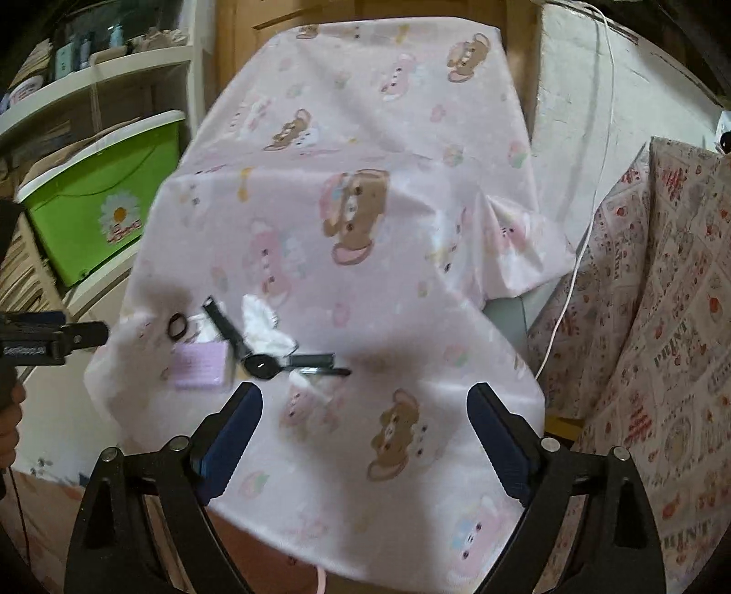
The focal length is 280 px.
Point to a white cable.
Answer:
(564, 310)

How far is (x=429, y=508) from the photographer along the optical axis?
0.183 metres

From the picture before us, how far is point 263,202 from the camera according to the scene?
0.216m

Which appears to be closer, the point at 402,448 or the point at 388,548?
the point at 388,548

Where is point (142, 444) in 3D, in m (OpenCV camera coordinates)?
(-0.232, 0.143, 0.198)

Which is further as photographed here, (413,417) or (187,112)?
(187,112)

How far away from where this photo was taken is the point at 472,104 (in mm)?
262

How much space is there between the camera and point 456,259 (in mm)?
209

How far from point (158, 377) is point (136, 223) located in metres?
0.442

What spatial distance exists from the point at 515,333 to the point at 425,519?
0.270m

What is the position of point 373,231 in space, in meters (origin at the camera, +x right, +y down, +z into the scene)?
(0.006, -0.057, 0.207)

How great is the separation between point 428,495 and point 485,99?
426 millimetres

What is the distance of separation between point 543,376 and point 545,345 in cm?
5.7

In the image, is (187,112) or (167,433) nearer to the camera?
(167,433)

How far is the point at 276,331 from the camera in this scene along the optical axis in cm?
28.3

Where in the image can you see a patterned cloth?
(662, 320)

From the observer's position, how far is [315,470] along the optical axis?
0.682 feet

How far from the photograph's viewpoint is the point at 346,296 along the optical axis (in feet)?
0.809

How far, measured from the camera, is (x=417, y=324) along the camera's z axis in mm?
232
